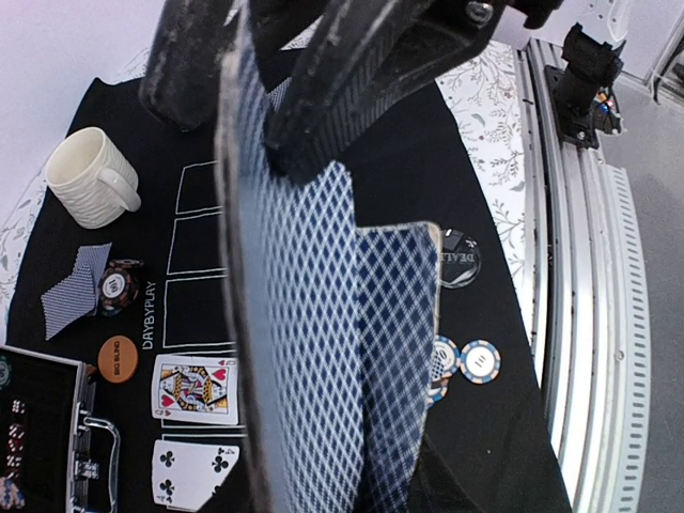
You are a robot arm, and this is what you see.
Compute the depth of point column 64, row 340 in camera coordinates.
31.3 centimeters

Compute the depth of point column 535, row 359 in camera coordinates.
30.4 centimeters

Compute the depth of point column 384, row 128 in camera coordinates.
43.8 centimeters

